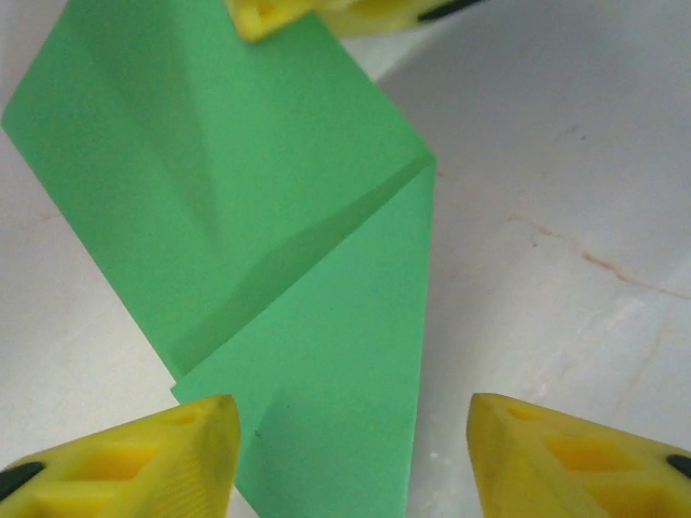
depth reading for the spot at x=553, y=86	12.7 cm
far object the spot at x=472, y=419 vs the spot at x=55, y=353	the spot at x=55, y=353
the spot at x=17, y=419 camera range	13.0 cm
